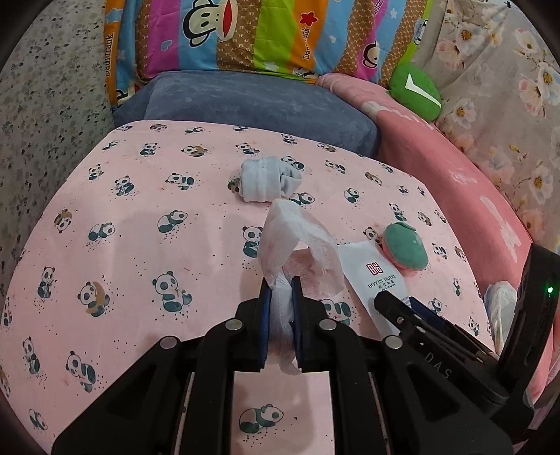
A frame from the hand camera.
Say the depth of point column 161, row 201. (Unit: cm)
I'd say 20.5 centimeters.

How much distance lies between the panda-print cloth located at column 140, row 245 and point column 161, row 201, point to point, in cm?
Straight line: 5.8 centimeters.

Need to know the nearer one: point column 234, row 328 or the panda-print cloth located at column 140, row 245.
Point column 234, row 328 is nearer.

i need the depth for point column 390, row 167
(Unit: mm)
Maybe 409 millimeters.

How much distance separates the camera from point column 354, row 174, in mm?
About 327 millimeters from the camera.

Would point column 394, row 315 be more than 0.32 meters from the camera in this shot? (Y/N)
N

